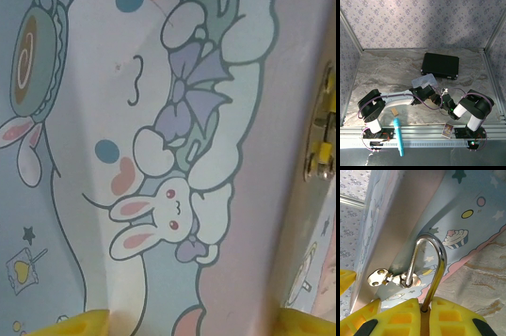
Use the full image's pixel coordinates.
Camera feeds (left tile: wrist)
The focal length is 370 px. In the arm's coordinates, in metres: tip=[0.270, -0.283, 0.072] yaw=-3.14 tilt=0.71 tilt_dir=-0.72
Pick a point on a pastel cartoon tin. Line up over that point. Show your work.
Pastel cartoon tin: at (163, 155)
Where the gripper would land: (187, 329)
Gap right in the picture ≈ 0.002 m
Gap up in the picture ≈ 0.043 m
Picture right, in the arm's axes = (cos(yaw), sin(yaw)) = (cos(-3.14), sin(-3.14)) = (-1.000, -0.002)
Picture up, in the arm's axes = (-sin(yaw), cos(yaw)) = (0.002, -1.000)
Move = gap right · picture right + gap up · picture up = 0.002 · (-1.000, -0.002) + 0.043 · (0.002, -1.000) = (-0.002, -0.043) m
New position = tip + move = (0.270, -0.283) + (-0.002, -0.043) = (0.268, -0.326) m
Length of the move = √((-0.002)² + (-0.043)²) = 0.043 m
Lined up already (within 0.02 m)? 0.043 ≥ 0.02, so no
